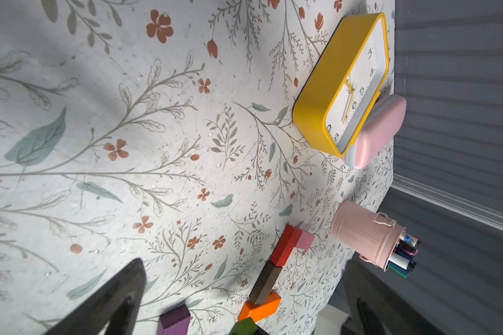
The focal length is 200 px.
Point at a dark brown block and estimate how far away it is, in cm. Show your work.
Location: (263, 287)
Endpoints: (254, 303), (274, 265)
Apparent size = sqrt((274 - 254)**2 + (303 - 265)**2) = 43 px
Physical size ~ 6.0 cm
Distance = focal length * physical size / apparent size = 200 * 6.0 / 43 = 27.9 cm
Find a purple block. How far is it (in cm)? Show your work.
Location: (175, 319)
Endpoints: (158, 319), (190, 319)
Apparent size = 190 - 158 = 32 px
Physical size ~ 3.1 cm
Distance = focal length * physical size / apparent size = 200 * 3.1 / 32 = 19.4 cm
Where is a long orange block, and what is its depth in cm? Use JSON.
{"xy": [257, 311], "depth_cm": 31.0}
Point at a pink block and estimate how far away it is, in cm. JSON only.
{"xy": [307, 238], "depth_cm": 34.3}
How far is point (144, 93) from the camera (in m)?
0.132
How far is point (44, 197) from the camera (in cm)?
11.6
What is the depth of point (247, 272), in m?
0.283
